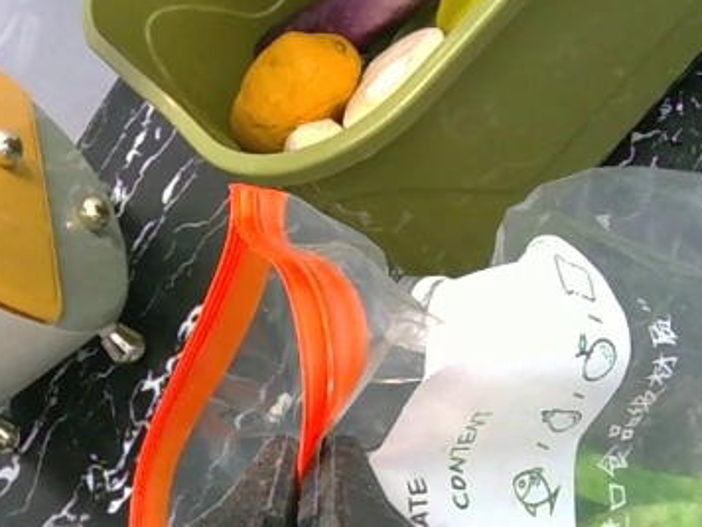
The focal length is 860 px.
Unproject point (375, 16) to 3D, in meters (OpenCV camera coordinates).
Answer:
(0.015, -0.146, 0.528)

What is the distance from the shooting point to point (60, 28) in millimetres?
754

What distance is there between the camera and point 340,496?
0.110 m

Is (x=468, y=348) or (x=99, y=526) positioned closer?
(x=468, y=348)

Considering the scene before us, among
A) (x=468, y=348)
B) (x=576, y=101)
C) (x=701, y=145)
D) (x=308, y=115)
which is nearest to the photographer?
(x=468, y=348)

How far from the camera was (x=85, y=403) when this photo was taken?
59.7 centimetres

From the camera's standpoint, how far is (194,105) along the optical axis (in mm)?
518

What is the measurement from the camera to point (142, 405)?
56.7 centimetres

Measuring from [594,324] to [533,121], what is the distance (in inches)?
8.67

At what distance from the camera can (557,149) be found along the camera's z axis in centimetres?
40.0

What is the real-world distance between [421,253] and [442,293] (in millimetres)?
253

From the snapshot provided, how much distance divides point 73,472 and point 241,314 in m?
0.430

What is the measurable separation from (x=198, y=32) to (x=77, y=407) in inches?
10.59

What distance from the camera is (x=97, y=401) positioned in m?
0.592

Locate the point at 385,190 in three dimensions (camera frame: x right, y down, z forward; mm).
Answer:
(14, -30, 365)

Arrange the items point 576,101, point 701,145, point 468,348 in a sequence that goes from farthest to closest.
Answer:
point 701,145 > point 576,101 > point 468,348

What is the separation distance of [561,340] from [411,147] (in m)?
0.193

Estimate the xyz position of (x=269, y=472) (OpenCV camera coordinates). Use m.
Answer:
(-0.012, 0.031, 0.123)

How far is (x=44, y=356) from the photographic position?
0.522 meters

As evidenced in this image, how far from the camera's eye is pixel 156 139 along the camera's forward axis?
2.266 ft

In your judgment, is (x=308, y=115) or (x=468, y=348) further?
(x=308, y=115)

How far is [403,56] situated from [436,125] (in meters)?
0.167
